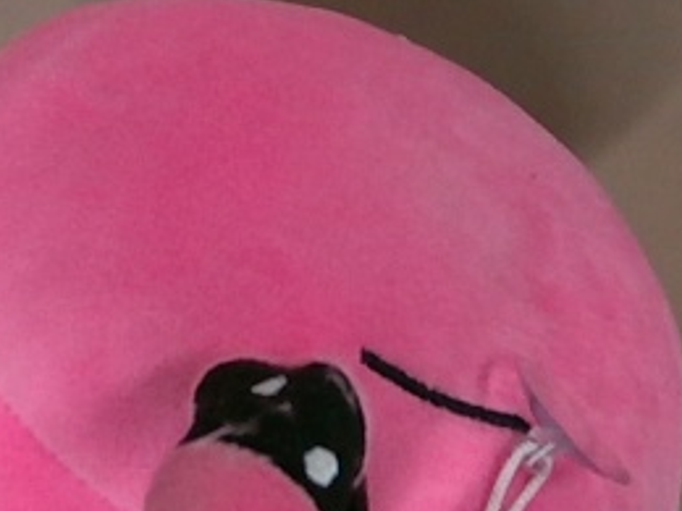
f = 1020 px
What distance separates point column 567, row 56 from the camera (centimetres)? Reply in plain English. Point column 567, row 56 sits about 41.2 cm away.
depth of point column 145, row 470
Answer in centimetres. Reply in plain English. 15.5 cm or so.
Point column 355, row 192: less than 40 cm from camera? yes
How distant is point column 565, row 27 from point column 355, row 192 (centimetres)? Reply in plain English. My estimate is 26.9 cm.
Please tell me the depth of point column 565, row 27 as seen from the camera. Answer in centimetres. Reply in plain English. Maybe 40.8 cm.
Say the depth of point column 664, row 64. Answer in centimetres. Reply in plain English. I'd say 41.5 cm.
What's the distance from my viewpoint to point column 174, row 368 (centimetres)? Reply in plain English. 15.5 cm.
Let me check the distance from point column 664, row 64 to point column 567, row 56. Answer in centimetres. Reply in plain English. It comes to 4.1 cm.
